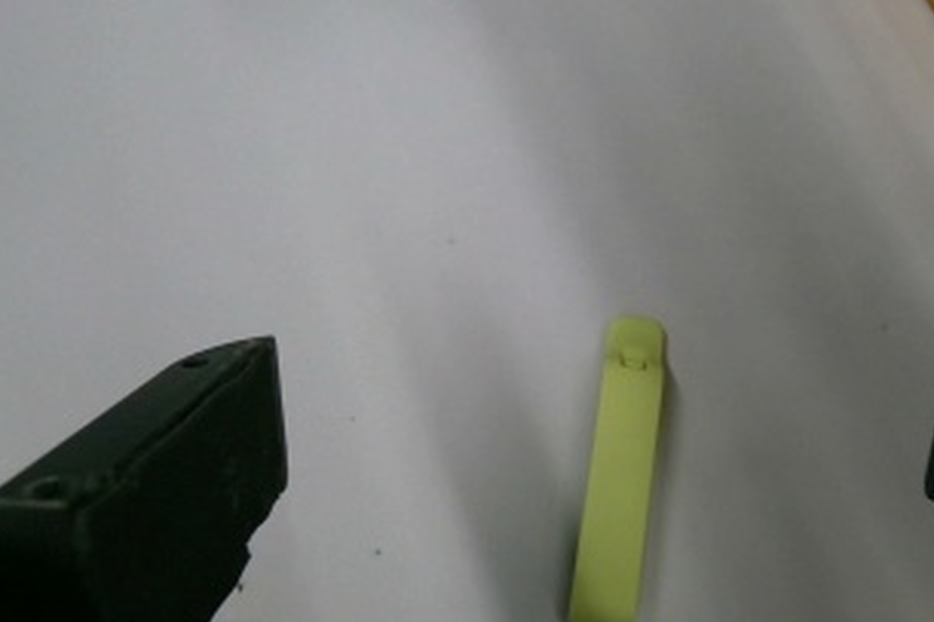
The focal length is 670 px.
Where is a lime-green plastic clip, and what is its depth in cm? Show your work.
Position in the image: (620, 479)
Edges: (589, 473), (652, 482)
Apparent size = √((652 − 589)² + (482 − 473)²) = 64 px
Real size ≈ 1.3 cm
Distance from the camera = focal length × real size ÷ apparent size = 670 × 1.3 ÷ 64 = 13.6 cm
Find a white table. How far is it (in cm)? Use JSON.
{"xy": [350, 173], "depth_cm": 17.0}
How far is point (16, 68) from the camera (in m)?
0.18
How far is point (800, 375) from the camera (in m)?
0.15
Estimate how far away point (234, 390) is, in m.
0.08
